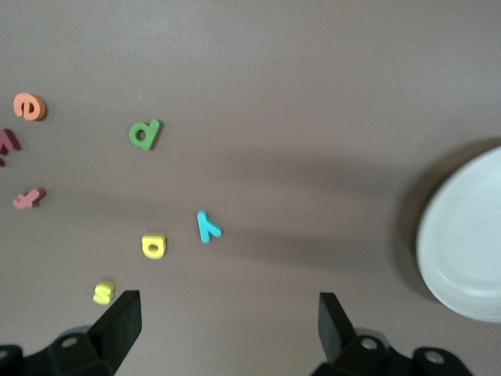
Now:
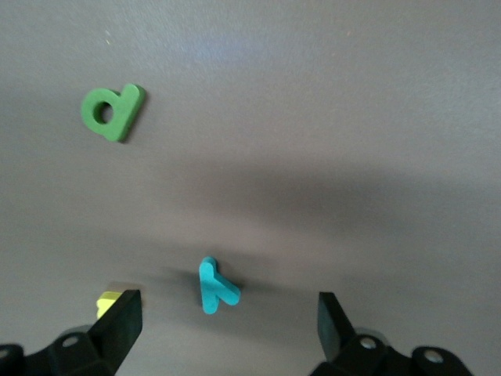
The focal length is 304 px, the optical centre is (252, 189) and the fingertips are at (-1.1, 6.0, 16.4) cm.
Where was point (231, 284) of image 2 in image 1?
[216, 225]
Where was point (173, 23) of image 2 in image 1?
[177, 87]
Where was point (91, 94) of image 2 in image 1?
[134, 126]
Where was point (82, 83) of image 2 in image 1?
[128, 119]
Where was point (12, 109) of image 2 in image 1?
[90, 134]
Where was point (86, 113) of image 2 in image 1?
[132, 136]
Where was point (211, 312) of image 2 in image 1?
[206, 242]
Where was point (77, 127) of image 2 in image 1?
[126, 142]
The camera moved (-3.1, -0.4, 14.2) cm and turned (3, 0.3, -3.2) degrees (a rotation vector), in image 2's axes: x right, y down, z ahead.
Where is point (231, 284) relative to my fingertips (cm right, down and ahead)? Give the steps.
Match in image 1: (216, 225)
Lens distortion: small
Without the rotation = (216, 225) rotated by (-3, -0.3, 3.2) degrees = (212, 239)
Parallax in y = 239 − 284 = -45 px
Pixels from centre = 239 − 189 = 50 px
Depth = (focal length × move down − pixels from centre × move ahead) ÷ parallax = (304 × (-0.4) − 50 × 14.2) ÷ (-45) = (-121.6 − 710) ÷ (-45) = -831.6 ÷ (-45) = 18.5 cm
Right of the camera = (x − centre x) × depth ÷ focal length = (231 − 252) × 18.5 ÷ 304 = -1.3 cm
Down from the camera = (y − centre y) × depth ÷ focal length = (284 − 189) × 18.5 ÷ 304 = 5.8 cm
From the fingertips = (right, down, depth) − fingertips = (-1.3, 5.8, 18.5) − (-1.1, 6.0, 16.4) = (-0.2, -0.2, 2.1) cm
Between the fingers? no
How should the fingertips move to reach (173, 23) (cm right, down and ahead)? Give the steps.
Match in image 1: (177, 87)
Lens distortion: small
Without the rotation = (177, 87) rotated by (-3, -0.3, 3.2) degrees = (182, 100)
Parallax in y = 100 − 23 = 77 px
Pixels from centre = 100 − 189 = -89 px
Depth = (focal length × move down − pixels from centre × move ahead) ÷ parallax = (304 × (-0.4) − (-89) × 14.2) ÷ 77 = (-121.6 − (-1263.8)) ÷ 77 = 1142.2 ÷ 77 = 14.8 cm
Right of the camera = (x − centre x) × depth ÷ focal length = (173 − 252) × 14.8 ÷ 304 = -3.8 cm
Down from the camera = (y − centre y) × depth ÷ focal length = (23 − 189) × 14.8 ÷ 304 = -8.1 cm
From the fingertips = (right, down, depth) − fingertips = (-3.8, -8.1, 14.8) − (-1.1, 6.0, 16.4) = (-2.7, -14.1, -1.6) cm
Between the fingers? no
